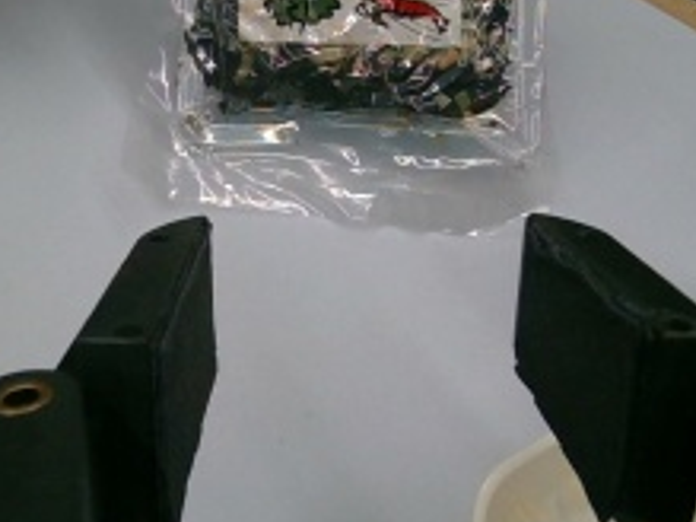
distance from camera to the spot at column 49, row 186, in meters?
About 0.291 m
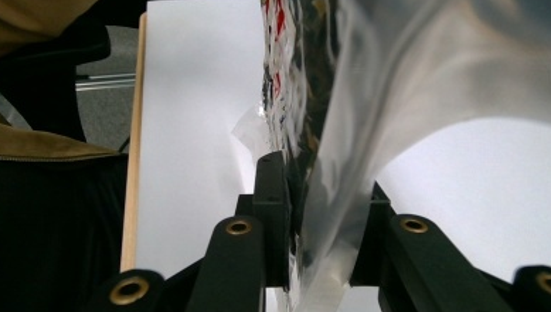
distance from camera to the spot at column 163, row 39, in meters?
About 0.423 m
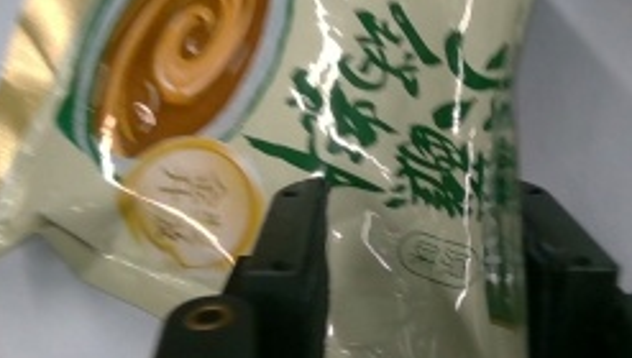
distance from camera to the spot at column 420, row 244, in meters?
About 0.107 m
